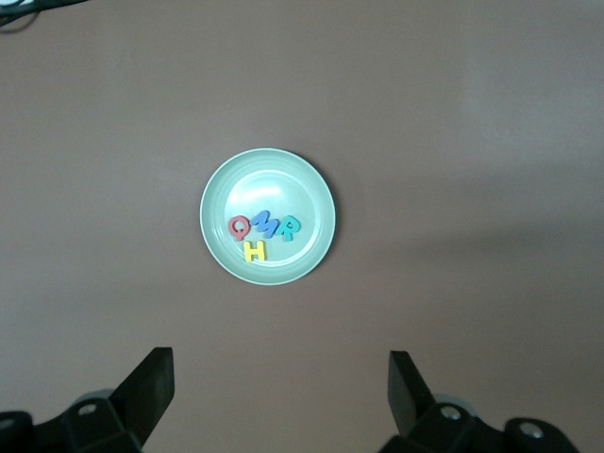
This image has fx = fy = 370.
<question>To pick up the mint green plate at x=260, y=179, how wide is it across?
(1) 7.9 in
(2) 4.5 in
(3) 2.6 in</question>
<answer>1</answer>
